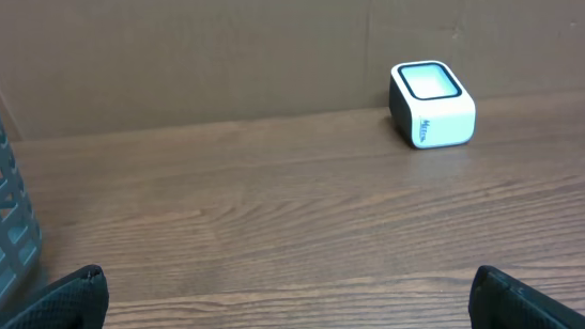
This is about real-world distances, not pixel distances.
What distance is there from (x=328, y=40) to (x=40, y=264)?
1.637ft

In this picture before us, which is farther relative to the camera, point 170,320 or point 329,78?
point 329,78

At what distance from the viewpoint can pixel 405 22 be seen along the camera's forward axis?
56.8 cm

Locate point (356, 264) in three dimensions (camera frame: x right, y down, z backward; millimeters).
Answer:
(58, 91, -320)

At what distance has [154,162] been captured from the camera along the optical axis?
0.508 metres

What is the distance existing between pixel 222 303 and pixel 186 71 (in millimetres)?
427

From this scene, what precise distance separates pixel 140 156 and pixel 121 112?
0.143 meters

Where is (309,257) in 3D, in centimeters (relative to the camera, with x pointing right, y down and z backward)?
(1.6, 8.9, -33.1)

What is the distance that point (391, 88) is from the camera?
0.530 metres

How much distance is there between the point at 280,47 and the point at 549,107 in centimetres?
45.8

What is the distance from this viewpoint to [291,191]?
42.5 centimetres

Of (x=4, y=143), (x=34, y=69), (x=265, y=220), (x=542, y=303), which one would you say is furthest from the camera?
(x=34, y=69)

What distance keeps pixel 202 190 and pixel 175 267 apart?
0.128 m

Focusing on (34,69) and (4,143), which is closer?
(4,143)

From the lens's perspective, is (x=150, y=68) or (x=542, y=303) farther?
(x=150, y=68)

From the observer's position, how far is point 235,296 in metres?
0.296

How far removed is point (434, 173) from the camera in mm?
440

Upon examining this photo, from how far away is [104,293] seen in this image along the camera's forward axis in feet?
0.276

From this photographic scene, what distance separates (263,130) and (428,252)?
1.102 feet

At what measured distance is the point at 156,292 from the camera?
30.4cm

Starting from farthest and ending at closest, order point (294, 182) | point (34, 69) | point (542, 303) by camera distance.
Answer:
point (34, 69)
point (294, 182)
point (542, 303)

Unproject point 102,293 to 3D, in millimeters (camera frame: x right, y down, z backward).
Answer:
(-47, 32, -84)

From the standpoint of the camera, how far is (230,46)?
0.574m
